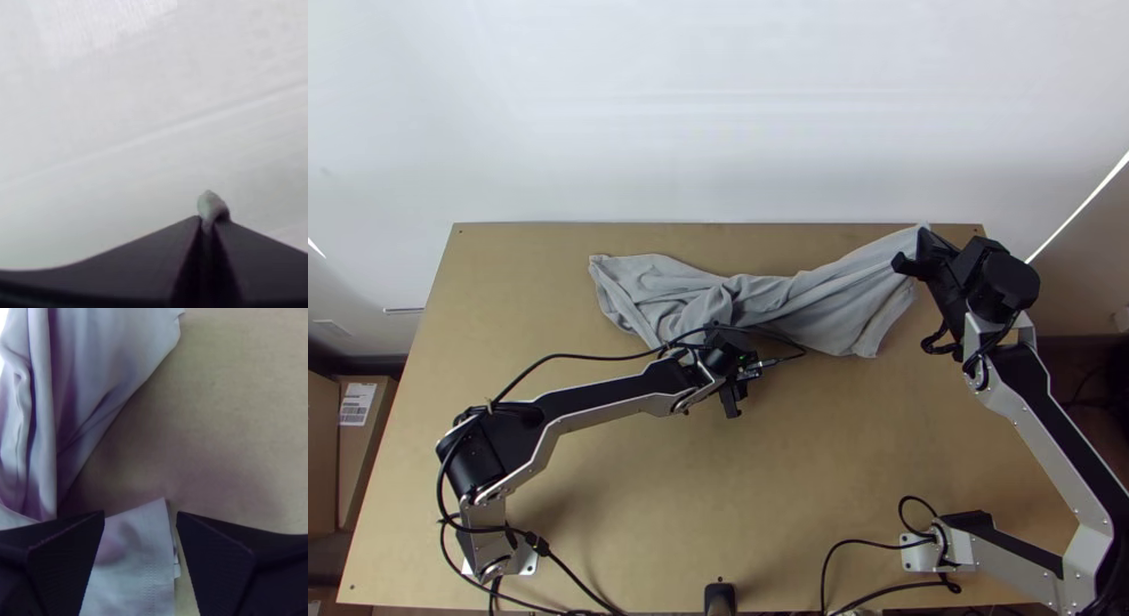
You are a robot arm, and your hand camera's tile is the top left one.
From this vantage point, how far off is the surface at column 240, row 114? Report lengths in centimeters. The surface at column 240, row 114 sits about 39.2 cm away.
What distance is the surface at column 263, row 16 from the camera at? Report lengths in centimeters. Roughly 34.4 cm.
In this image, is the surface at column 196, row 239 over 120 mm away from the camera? no
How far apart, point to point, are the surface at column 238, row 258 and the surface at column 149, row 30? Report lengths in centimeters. About 34.8 cm, straight-line.
